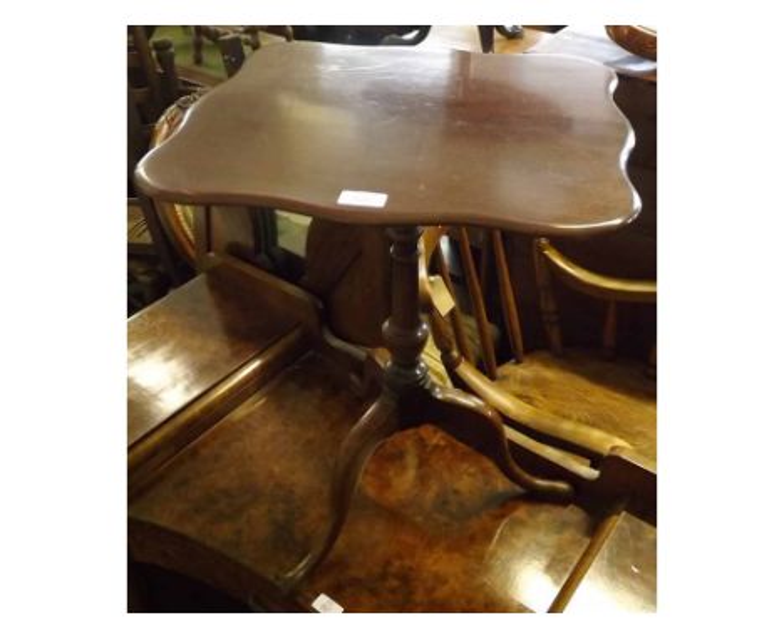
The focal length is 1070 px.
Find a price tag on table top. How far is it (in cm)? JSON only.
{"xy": [362, 198], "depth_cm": 109.3}
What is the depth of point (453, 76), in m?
1.319
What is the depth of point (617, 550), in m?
1.467
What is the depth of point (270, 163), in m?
1.147
